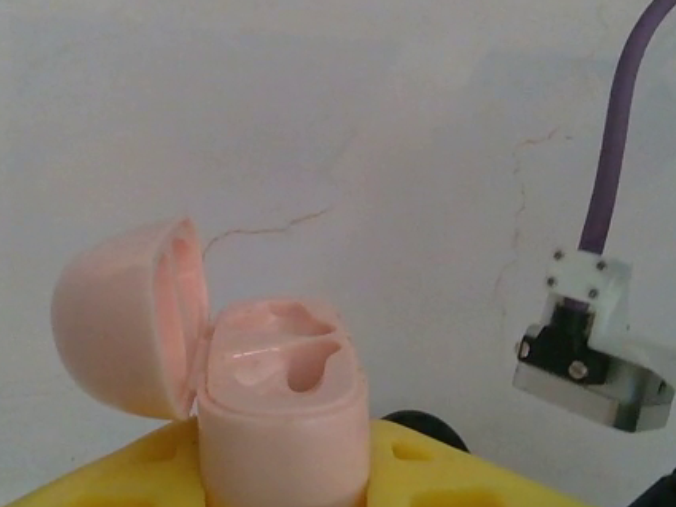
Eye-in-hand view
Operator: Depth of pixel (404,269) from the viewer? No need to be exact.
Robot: Maybe 33 cm.
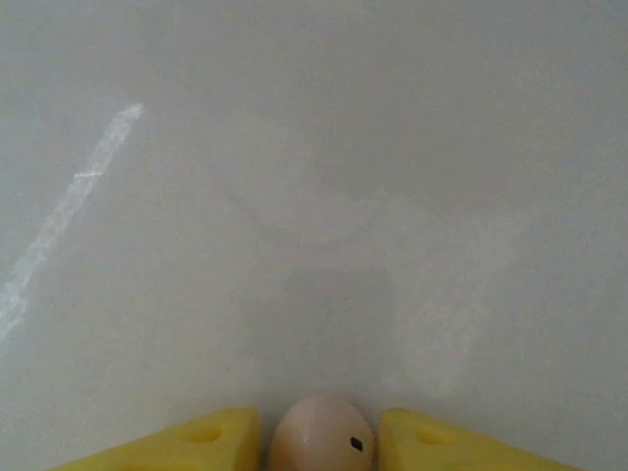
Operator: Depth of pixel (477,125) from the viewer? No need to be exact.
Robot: Maybe 11 cm.
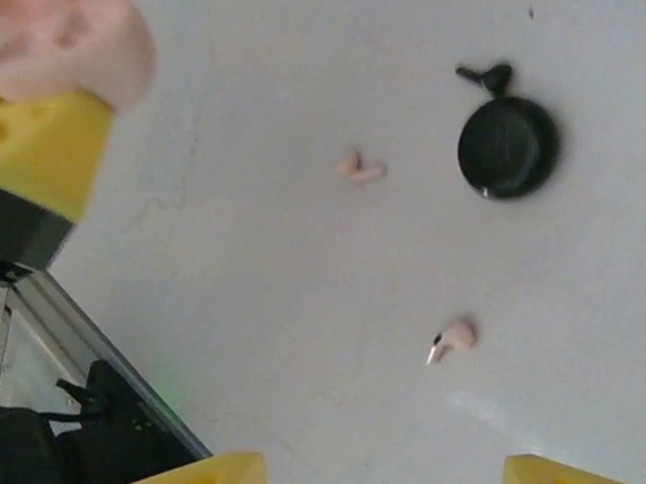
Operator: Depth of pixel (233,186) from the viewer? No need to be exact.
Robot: Maybe 45 cm.
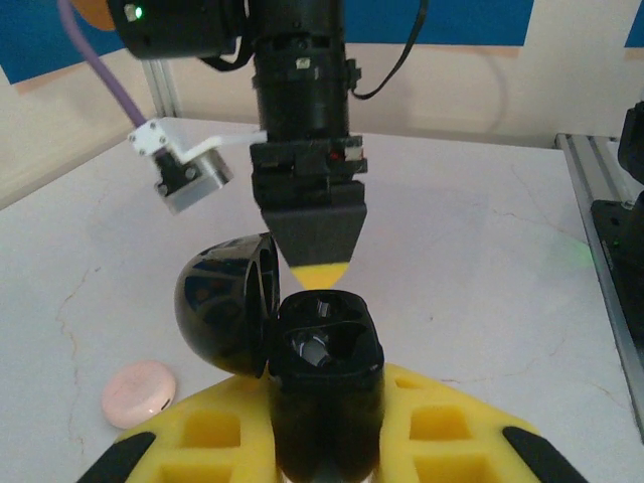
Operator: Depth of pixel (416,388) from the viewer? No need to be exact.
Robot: Maybe 8 cm.
